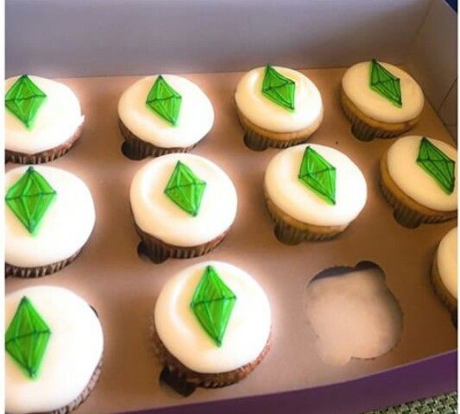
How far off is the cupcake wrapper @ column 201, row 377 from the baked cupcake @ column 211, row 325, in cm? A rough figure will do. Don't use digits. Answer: Three centimetres.
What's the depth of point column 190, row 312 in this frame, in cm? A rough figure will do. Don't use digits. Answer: Sixty-one centimetres.
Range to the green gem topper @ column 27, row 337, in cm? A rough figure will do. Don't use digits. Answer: Fifty-eight centimetres.
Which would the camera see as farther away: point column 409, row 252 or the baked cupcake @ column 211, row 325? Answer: Point column 409, row 252.
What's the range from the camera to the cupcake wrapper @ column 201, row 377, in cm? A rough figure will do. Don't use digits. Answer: Sixty-one centimetres.
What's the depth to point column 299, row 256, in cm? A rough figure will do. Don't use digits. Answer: Sixty-eight centimetres.
